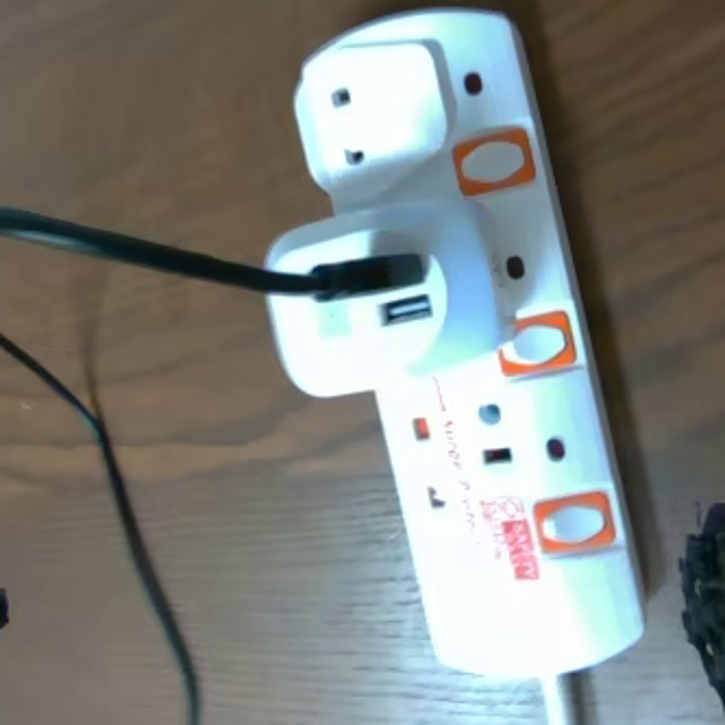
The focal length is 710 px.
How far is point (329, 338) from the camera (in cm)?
20.0
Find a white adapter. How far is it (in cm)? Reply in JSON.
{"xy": [421, 133], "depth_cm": 20.5}
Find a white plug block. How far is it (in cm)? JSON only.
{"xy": [373, 340], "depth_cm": 19.3}
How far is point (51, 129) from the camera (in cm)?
31.5
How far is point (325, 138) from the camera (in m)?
0.221
